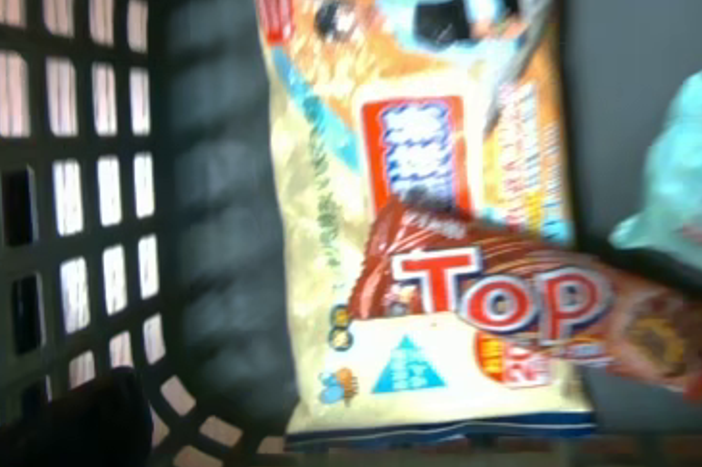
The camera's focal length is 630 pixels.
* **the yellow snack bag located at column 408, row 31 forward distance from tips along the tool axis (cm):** 17.9
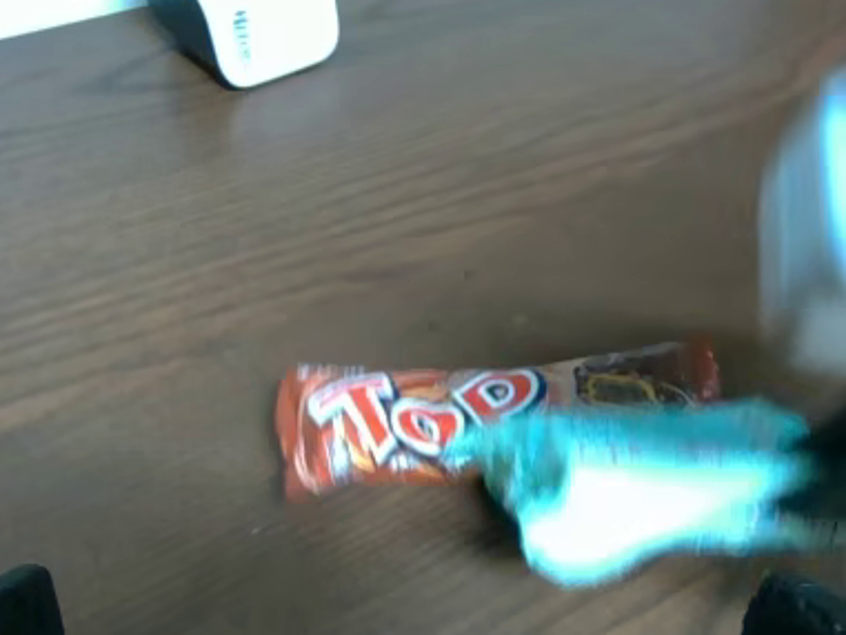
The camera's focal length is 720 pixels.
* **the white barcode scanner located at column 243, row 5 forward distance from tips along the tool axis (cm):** 38.6
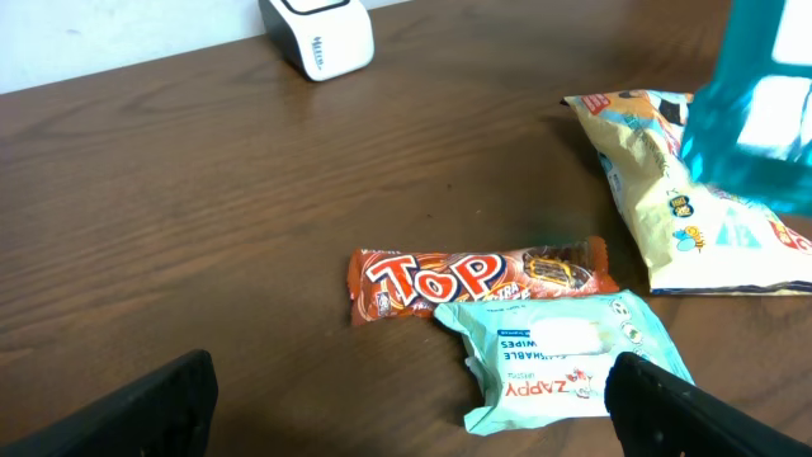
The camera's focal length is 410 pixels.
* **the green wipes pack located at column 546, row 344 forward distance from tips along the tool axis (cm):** 9.2
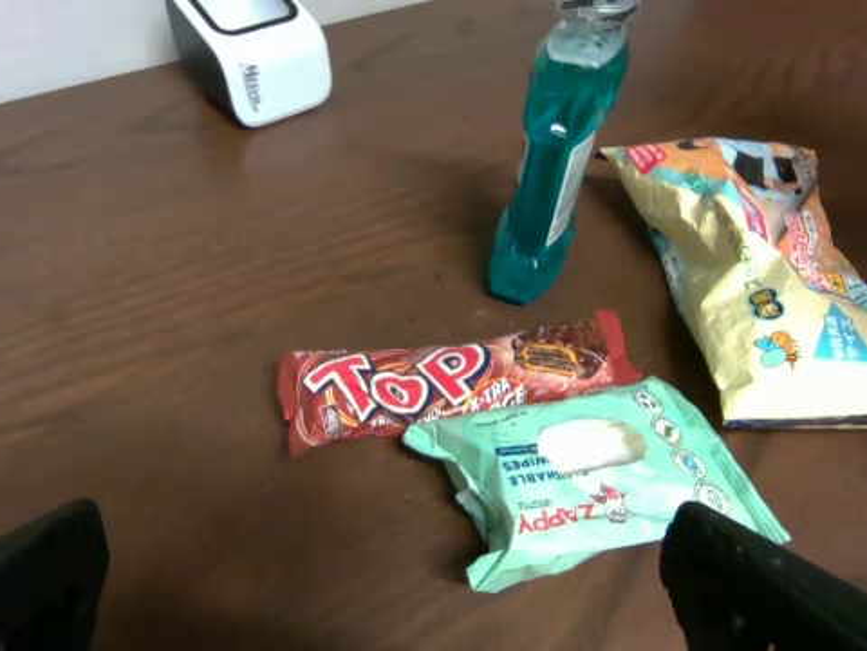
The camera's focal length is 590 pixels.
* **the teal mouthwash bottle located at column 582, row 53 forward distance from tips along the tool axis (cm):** 19.0
